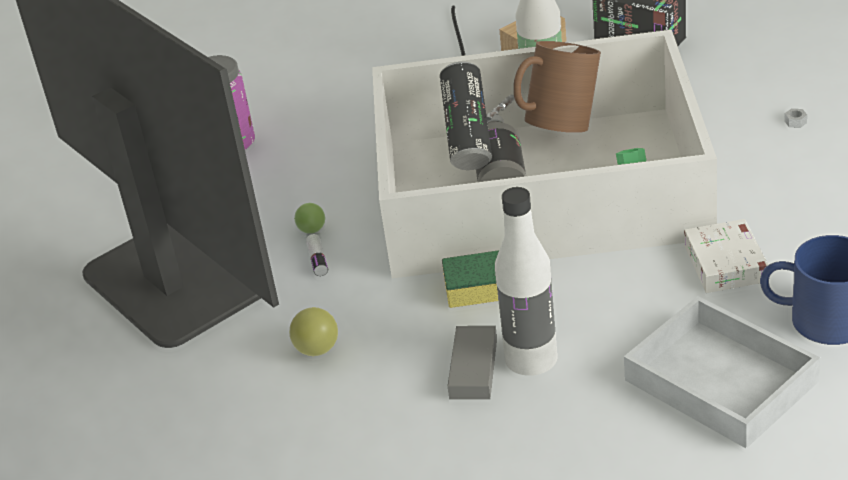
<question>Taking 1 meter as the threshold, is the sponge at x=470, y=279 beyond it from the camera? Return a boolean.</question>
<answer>true</answer>
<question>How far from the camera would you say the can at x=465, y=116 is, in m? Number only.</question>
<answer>2.0</answer>
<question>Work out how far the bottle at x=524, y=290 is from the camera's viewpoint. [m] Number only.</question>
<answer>1.7</answer>
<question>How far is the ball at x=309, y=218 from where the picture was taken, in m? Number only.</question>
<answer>2.0</answer>
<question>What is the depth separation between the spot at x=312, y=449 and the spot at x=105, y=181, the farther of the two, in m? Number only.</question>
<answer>0.5</answer>
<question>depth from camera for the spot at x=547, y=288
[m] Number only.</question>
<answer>1.7</answer>
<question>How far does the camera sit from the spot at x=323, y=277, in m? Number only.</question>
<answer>1.9</answer>
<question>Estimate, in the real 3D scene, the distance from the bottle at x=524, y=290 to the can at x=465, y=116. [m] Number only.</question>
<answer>0.4</answer>
